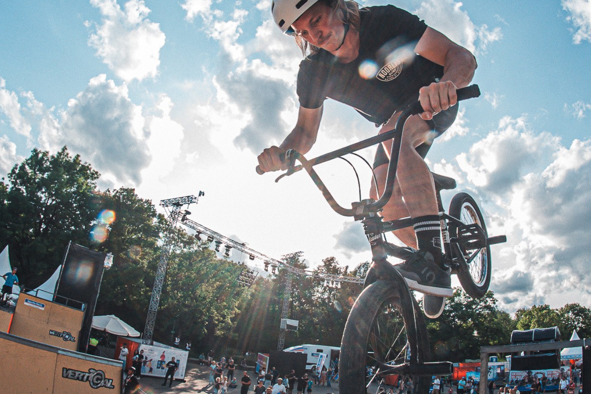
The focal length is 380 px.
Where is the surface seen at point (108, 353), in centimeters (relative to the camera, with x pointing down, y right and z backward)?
(1210, -1448, -2955)

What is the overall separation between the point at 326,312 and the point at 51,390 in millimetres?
54253

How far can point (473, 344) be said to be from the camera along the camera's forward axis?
5834 centimetres

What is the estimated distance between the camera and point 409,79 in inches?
123

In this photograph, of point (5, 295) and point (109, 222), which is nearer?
point (5, 295)

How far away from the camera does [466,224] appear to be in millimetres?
3691

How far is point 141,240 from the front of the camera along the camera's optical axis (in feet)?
137

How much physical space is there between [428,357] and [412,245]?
1442 mm

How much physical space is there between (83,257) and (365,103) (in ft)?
48.5

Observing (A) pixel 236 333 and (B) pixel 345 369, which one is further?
(A) pixel 236 333

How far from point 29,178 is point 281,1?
126ft

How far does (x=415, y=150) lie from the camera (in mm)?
3198

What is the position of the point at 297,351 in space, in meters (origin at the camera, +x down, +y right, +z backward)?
(13.14, 0.17, -32.11)

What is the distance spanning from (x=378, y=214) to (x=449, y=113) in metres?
1.25

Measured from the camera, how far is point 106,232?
37.4m

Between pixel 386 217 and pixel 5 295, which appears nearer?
pixel 386 217

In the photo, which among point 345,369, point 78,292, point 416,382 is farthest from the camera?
point 78,292

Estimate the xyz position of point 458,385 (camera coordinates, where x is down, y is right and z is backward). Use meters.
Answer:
(14.13, 12.21, -28.02)

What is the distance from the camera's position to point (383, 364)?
242 centimetres

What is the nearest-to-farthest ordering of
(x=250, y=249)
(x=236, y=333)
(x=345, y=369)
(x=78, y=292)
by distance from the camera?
(x=345, y=369), (x=78, y=292), (x=250, y=249), (x=236, y=333)

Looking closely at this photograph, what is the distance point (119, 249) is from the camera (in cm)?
3832

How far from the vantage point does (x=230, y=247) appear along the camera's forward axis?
31.3 metres

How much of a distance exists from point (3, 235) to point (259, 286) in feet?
148
